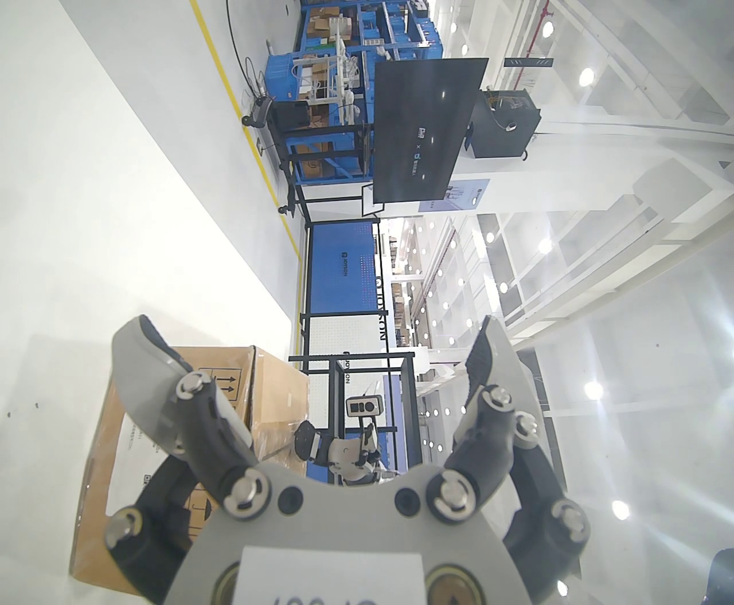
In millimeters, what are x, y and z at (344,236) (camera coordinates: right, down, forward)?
(-88, -1033, 4032)

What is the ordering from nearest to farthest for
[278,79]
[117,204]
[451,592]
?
1. [451,592]
2. [117,204]
3. [278,79]

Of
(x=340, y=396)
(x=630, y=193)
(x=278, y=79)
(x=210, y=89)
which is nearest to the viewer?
(x=340, y=396)

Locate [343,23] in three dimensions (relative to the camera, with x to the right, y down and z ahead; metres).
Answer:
(-0.093, -3.716, 3.372)

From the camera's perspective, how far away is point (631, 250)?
11.637 ft

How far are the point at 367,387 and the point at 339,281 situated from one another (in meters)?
1.44

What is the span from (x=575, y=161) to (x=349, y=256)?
3116 millimetres

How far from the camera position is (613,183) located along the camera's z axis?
3381 mm

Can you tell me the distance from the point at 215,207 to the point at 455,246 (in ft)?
16.33

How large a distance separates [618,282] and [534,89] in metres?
3.05

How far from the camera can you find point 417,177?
2.83m

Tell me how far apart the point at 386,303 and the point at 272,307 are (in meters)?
2.98

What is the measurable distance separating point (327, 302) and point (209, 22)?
9.096 ft

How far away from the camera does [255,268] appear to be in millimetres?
2265

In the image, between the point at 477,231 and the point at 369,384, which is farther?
the point at 477,231

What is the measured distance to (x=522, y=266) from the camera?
475.4 centimetres

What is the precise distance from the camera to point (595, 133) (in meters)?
3.27

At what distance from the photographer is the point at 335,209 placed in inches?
154.64

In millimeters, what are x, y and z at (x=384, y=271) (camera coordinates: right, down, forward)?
(473, -501, 3889)

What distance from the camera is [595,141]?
129.70 inches

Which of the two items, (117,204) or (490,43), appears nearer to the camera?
(117,204)

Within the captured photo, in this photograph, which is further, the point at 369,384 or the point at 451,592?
the point at 369,384

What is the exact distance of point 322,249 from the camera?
3.97m
